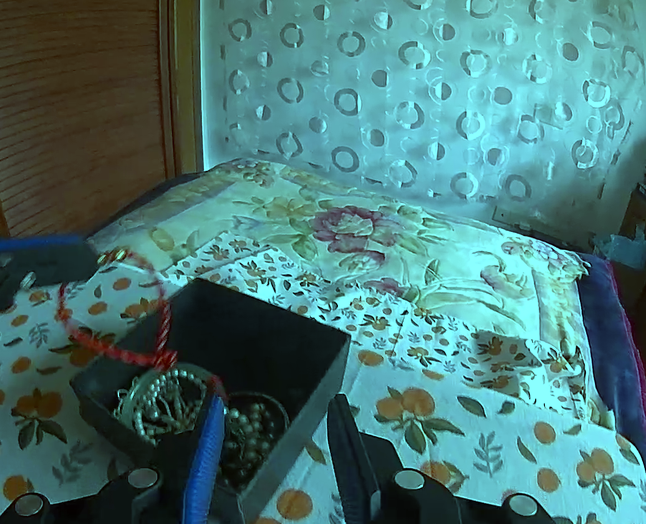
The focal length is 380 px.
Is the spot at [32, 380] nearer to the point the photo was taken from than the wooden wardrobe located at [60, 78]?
yes
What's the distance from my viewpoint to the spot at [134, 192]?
about 115.5 cm
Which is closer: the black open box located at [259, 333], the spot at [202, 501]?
the spot at [202, 501]
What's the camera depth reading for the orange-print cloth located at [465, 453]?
about 22.8 cm
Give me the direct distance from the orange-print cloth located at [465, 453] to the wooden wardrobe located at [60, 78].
about 111.5 cm
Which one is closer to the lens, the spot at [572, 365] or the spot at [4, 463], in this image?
the spot at [4, 463]
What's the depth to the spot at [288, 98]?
about 200.2 cm
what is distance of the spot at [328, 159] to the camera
about 210.6 cm
